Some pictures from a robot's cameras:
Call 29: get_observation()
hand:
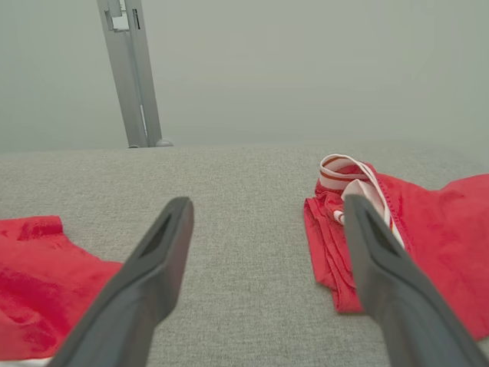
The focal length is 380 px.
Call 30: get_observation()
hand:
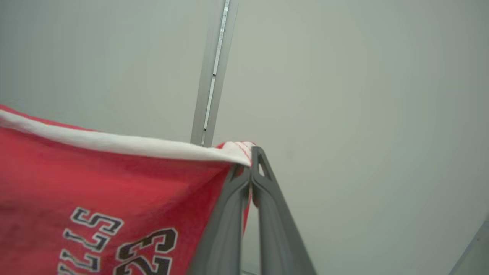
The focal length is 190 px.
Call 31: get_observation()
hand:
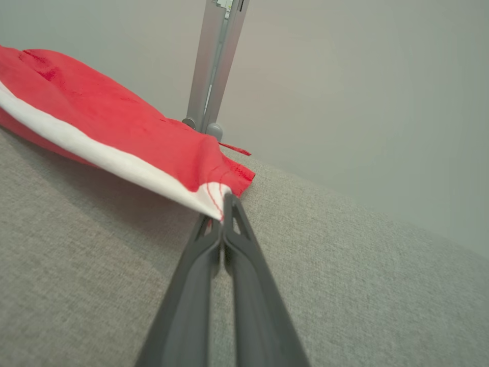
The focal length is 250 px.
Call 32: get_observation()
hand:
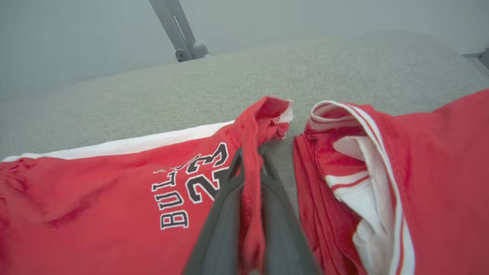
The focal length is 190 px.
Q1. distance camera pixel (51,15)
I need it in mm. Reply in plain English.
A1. The distance between the camera and pixel (51,15) comes out to 493 millimeters.

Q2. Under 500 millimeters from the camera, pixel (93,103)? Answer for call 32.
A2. Yes

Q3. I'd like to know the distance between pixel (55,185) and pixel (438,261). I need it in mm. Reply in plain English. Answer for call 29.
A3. The straight-line distance between pixel (55,185) and pixel (438,261) is 361 millimeters.

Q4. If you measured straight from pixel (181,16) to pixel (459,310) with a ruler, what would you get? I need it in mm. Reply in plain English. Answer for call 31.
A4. Measured point to point, pixel (181,16) and pixel (459,310) are 559 millimeters apart.

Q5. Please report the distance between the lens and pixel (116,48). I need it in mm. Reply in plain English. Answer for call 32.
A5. Pixel (116,48) appears at a camera distance of 584 millimeters.

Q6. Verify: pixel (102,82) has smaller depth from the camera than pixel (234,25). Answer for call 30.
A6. No

